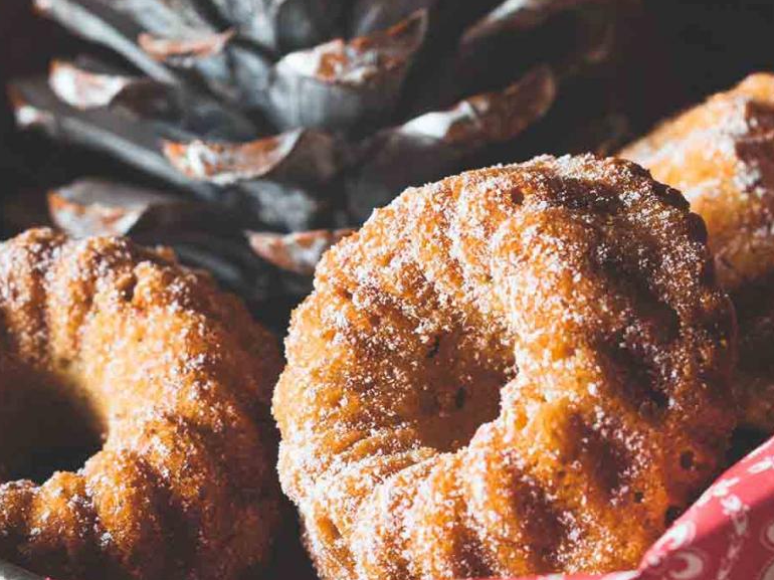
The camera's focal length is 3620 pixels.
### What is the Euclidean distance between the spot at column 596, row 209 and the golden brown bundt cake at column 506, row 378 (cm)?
around 2.6 cm

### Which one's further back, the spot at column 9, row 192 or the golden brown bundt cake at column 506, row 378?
the spot at column 9, row 192

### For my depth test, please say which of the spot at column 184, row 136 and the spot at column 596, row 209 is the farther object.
the spot at column 184, row 136

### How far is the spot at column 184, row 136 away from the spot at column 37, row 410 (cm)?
around 5.0 cm

